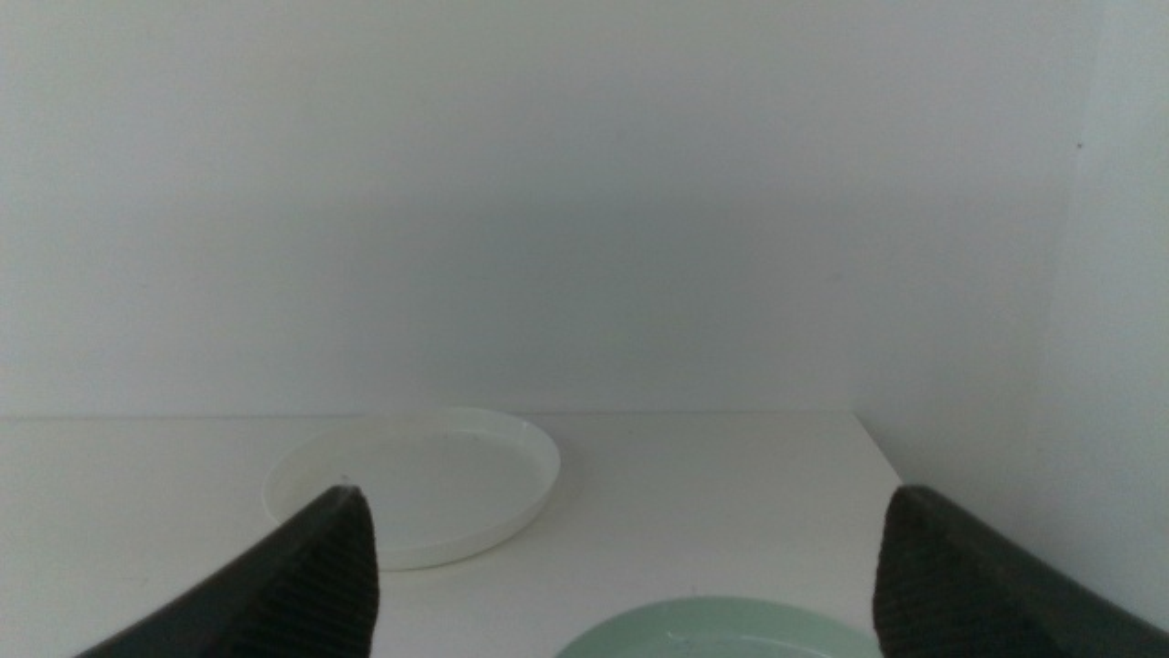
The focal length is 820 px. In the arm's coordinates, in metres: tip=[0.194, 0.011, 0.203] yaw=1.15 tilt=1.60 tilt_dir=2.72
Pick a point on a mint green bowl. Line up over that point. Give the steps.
Mint green bowl: pixel (704, 627)
Going straight down, the gripper lands: below the picture
Offset right in the picture ≈ 0.055 m
Offset up in the picture ≈ 0.250 m
Picture right, in the arm's axes = (cos(yaw), sin(yaw)) = (cos(1.15), sin(1.15)) = (0.408, 0.913)
Picture up, in the arm's axes = (-sin(yaw), cos(yaw)) = (-0.913, 0.408)
Move = offset right × picture right + offset up × picture up = 0.055 × (0.408, 0.913) + 0.250 × (-0.913, 0.408) = (-0.206, 0.152) m
Target = tip + move = (0.194, 0.011) + (-0.206, 0.152) = (-0.012, 0.163) m
Distance to move = √((-0.206)² + 0.152²) = 0.256 m
Lined up before the move (within 0.02 m)? 0.256 ≥ 0.02, so no
